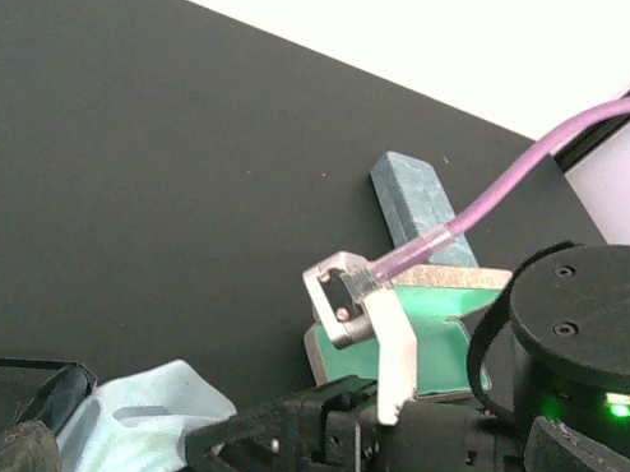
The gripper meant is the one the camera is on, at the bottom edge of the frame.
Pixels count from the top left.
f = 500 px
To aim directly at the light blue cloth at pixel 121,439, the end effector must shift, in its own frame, down.
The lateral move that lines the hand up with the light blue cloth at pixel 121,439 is 82 millimeters left.
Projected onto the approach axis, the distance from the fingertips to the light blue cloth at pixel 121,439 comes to 104 millimeters.
